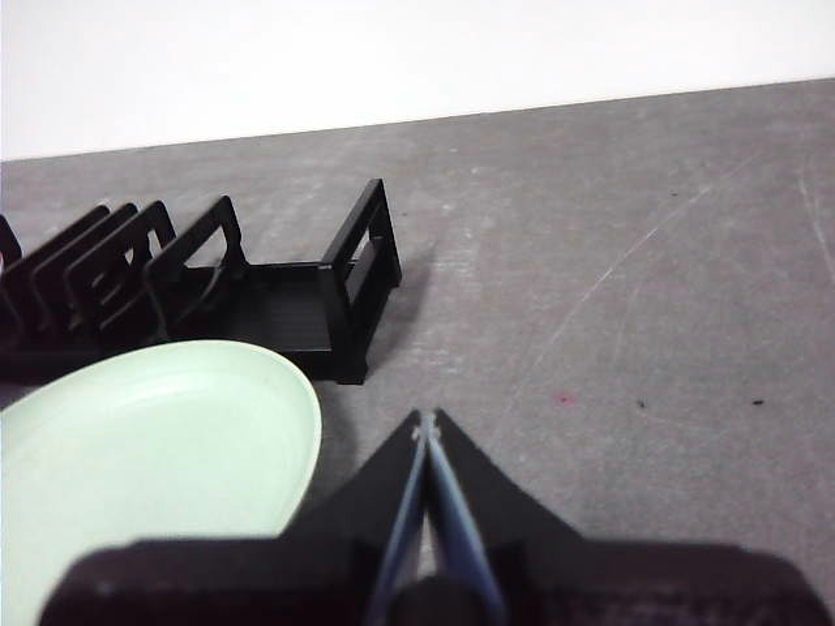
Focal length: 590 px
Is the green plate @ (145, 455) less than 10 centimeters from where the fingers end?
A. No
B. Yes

A

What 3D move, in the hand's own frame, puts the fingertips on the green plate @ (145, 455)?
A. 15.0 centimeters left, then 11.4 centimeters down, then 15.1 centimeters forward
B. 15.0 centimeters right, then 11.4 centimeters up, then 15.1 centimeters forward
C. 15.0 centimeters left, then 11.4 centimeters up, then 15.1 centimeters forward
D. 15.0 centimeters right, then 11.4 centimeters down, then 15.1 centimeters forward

A

